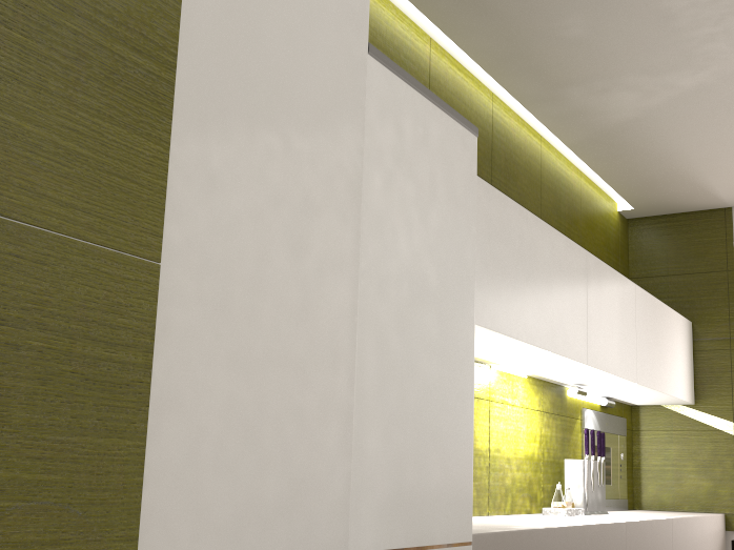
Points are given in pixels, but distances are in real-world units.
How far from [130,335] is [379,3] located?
1932 millimetres

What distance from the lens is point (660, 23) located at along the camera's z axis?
9.81 ft

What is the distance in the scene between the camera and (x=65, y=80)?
1231mm

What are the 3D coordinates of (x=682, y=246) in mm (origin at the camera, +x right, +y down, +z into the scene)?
(1703, -153, 4985)

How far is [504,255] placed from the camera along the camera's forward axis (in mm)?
2783

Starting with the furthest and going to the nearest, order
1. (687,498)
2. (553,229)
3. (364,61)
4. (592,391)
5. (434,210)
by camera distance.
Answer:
(687,498) > (592,391) > (553,229) > (434,210) > (364,61)

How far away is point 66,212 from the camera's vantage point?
1214 mm

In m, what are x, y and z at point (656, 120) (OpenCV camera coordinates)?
(1.18, -0.63, 3.77)

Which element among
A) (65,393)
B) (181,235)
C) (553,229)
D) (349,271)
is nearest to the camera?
(65,393)

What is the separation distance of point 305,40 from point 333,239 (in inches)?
14.5

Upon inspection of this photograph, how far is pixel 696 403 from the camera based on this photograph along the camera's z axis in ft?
15.7

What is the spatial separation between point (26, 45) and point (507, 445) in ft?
8.81

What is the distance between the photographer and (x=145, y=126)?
1349 mm

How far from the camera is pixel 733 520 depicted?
180 inches

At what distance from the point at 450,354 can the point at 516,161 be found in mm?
1866

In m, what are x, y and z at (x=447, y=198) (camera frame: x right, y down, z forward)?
(0.19, -0.18, 2.18)

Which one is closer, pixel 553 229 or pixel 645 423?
pixel 553 229

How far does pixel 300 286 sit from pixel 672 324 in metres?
3.28

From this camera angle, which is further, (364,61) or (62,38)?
(364,61)

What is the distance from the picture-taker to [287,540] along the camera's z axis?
1.55 meters

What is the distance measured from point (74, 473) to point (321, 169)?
0.76 m

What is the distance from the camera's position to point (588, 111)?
3716 millimetres

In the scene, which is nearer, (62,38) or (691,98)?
(62,38)
